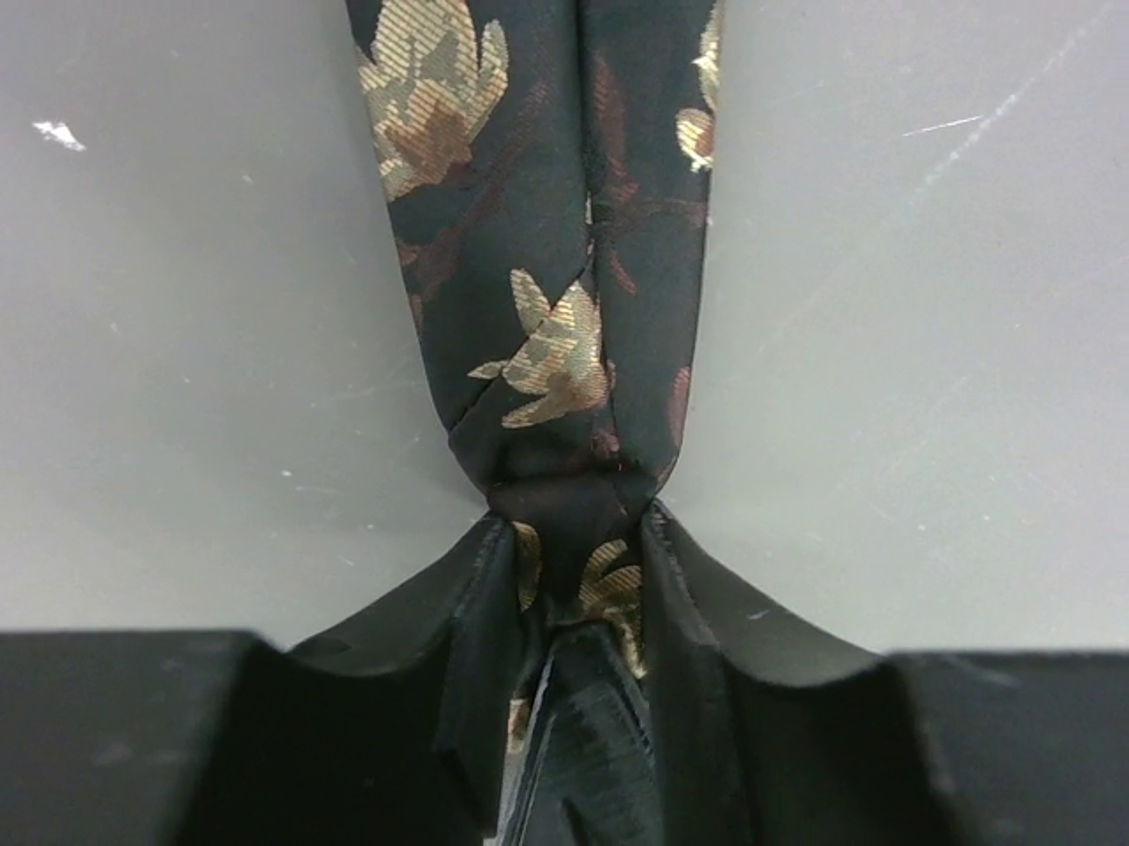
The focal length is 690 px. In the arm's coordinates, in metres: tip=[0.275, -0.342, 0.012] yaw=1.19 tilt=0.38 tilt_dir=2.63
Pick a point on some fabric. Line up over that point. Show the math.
Fabric: pixel (542, 127)
Where the gripper would land: (577, 512)
Gap right in the image ≈ -0.005 m
Gap up in the image ≈ 0.079 m
Image right, in the arm's axes = (cos(yaw), sin(yaw)) = (cos(1.19), sin(1.19)) = (0.372, 0.928)
Image up, in the arm's axes = (-sin(yaw), cos(yaw)) = (-0.928, 0.372)
Move = gap right · image right + gap up · image up = -0.005 · (0.372, 0.928) + 0.079 · (-0.928, 0.372) = (-0.075, 0.025) m
Target = tip + move = (0.275, -0.342) + (-0.075, 0.025) = (0.200, -0.317) m
Length of the move = √((-0.075)² + 0.025²) = 0.079 m
Lined up already (within 0.02 m)? 0.079 ≥ 0.02, so no
